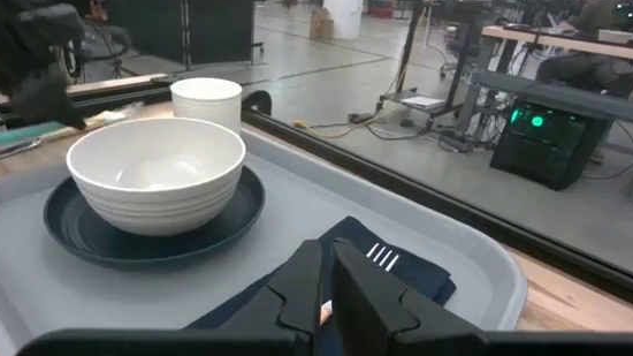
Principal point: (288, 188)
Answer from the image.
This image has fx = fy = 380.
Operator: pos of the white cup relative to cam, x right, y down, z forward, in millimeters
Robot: -94, -104, 434
